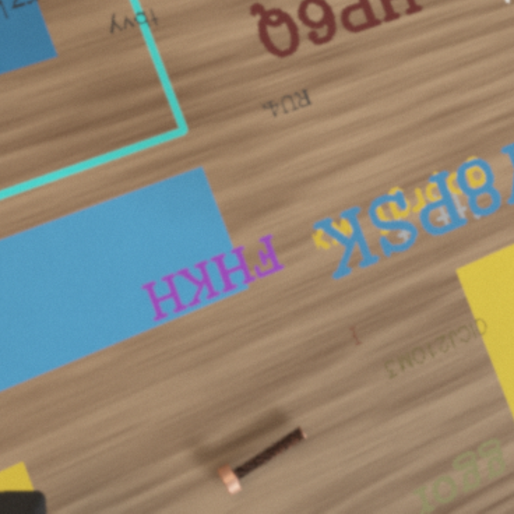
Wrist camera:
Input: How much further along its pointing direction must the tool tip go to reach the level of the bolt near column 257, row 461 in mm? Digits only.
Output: 32
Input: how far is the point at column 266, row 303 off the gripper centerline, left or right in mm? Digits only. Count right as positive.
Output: -11
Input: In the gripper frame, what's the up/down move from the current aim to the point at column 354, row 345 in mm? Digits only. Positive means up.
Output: 6
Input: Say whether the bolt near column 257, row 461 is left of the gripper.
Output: Yes
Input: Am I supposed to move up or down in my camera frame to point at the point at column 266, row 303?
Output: up
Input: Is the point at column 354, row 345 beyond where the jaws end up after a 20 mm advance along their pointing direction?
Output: Yes
